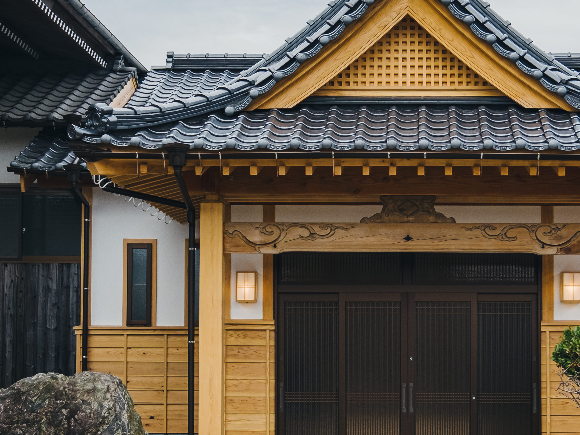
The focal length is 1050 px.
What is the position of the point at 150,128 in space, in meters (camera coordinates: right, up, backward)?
(-1.52, 0.99, -11.78)

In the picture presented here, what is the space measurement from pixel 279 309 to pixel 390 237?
5.39 ft

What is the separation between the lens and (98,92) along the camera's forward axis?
1688cm

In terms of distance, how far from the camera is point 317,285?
12601 mm

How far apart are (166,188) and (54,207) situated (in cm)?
432

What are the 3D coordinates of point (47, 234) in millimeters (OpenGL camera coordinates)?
(-3627, -252, -16368)

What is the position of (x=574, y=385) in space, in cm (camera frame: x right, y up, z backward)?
(289, -172, -1049)

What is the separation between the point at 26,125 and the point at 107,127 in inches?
206

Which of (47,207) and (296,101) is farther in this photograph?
(47,207)

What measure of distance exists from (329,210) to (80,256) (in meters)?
5.21

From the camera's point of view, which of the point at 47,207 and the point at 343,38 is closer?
the point at 343,38

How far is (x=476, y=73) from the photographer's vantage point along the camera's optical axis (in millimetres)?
12063

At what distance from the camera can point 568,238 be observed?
38.9 ft

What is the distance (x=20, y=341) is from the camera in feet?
53.2

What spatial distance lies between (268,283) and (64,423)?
2.86 metres

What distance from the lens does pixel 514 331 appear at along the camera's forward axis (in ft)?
40.4

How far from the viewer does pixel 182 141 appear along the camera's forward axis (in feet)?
36.8

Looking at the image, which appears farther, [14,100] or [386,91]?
[14,100]

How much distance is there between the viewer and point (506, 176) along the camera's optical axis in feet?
38.6

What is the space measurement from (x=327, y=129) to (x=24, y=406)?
14.0ft

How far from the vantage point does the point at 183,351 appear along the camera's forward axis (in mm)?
15375
